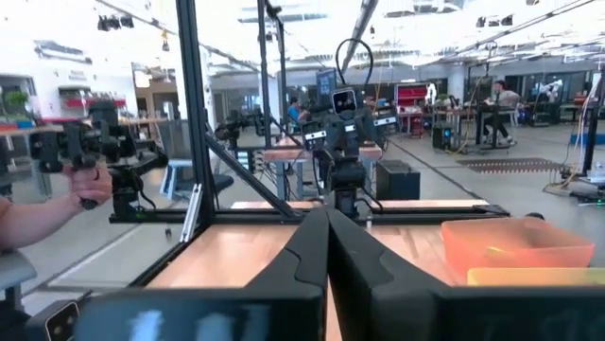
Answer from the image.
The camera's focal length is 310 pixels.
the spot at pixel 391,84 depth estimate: 467.2 cm.
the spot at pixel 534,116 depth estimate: 476.4 cm.
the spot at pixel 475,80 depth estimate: 468.9 cm.
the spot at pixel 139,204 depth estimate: 83.6 cm.
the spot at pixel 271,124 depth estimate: 252.7 cm.
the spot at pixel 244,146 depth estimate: 225.8 cm.
